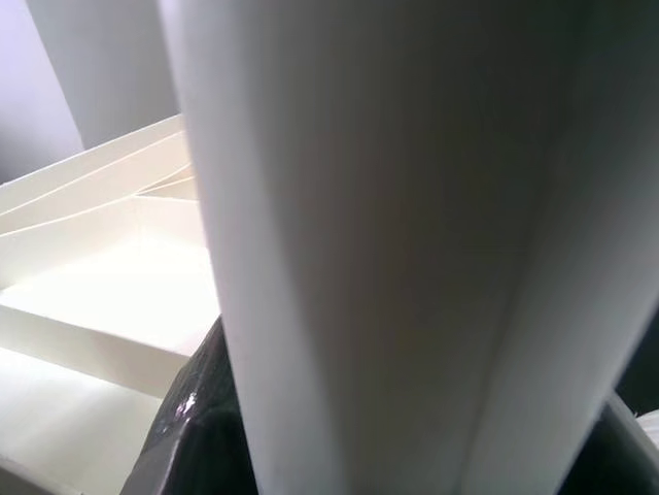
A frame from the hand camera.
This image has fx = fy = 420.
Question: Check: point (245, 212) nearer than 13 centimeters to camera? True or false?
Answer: True.

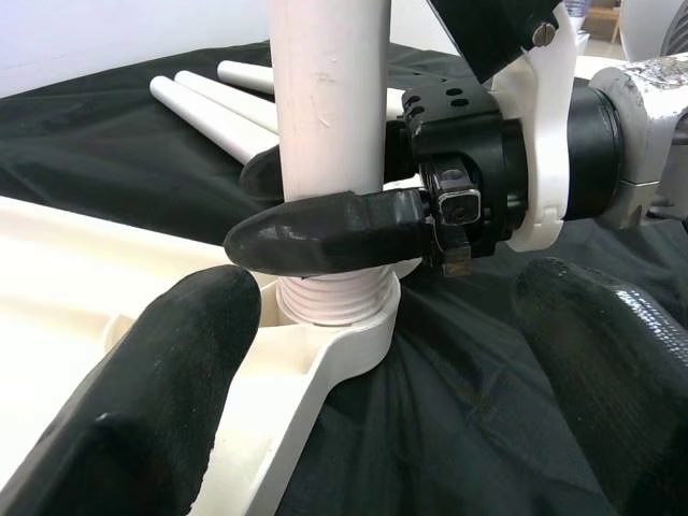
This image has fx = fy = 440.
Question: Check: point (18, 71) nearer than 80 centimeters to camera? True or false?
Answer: True.

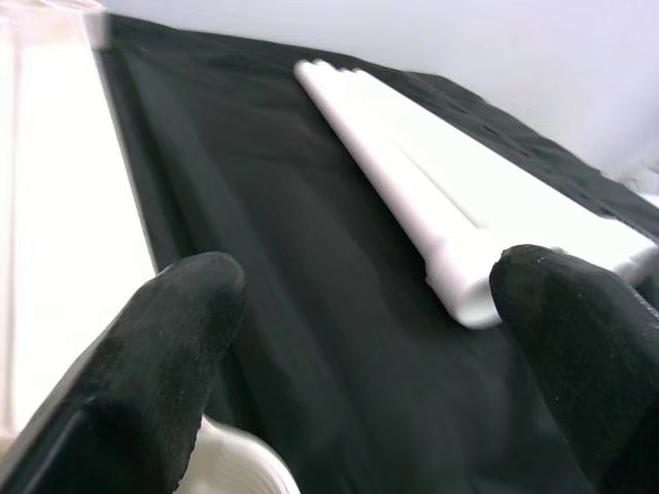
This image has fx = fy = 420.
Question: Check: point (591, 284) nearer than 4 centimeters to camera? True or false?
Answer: False.

